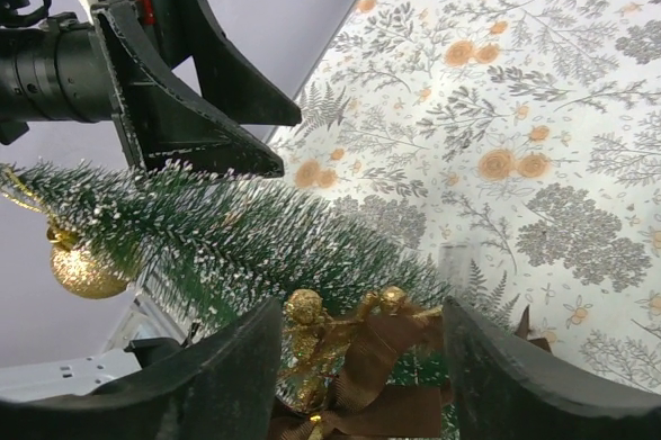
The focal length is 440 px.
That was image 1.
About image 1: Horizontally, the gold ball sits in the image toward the left.
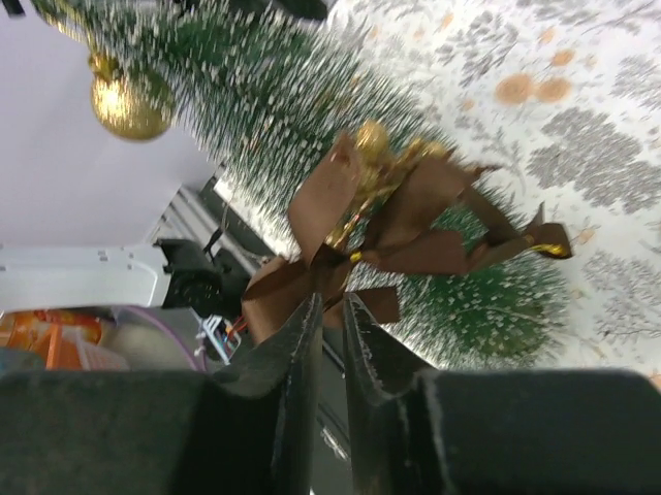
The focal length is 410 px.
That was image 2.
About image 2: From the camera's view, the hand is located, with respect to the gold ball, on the right.
